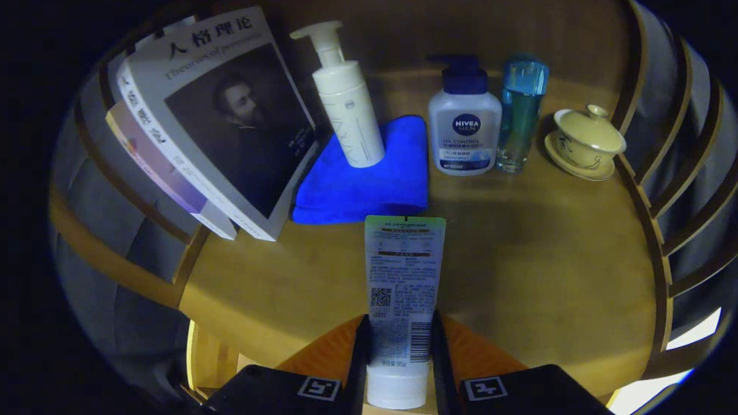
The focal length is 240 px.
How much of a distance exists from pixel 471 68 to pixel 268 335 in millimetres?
292

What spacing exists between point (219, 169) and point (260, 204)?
61 millimetres

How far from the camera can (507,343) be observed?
122 mm

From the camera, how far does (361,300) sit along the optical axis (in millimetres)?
178

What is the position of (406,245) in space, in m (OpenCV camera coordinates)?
(0.017, 0.020, 0.111)

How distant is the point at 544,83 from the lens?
0.387 ft

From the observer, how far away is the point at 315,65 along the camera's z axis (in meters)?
0.243

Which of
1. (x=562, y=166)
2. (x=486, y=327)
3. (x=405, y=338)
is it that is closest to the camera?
(x=405, y=338)

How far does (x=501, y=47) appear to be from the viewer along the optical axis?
0.168 m

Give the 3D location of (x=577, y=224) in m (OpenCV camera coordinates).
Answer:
(0.183, 0.014, 0.157)

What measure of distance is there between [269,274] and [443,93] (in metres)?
0.237

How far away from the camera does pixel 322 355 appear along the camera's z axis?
3.44 inches

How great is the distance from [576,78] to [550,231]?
205 mm

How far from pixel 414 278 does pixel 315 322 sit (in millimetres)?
115

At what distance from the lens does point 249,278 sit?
0.221 metres

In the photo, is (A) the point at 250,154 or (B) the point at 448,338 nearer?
(B) the point at 448,338

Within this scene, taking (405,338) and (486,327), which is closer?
(405,338)

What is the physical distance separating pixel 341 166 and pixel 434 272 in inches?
7.04

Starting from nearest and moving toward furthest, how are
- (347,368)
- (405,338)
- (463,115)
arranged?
(347,368) < (405,338) < (463,115)

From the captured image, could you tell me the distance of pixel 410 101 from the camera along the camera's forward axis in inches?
10.56

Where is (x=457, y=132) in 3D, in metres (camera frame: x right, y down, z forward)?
(0.068, -0.070, 0.179)

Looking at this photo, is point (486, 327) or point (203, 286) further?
point (203, 286)

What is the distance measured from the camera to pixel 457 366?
0.070 meters
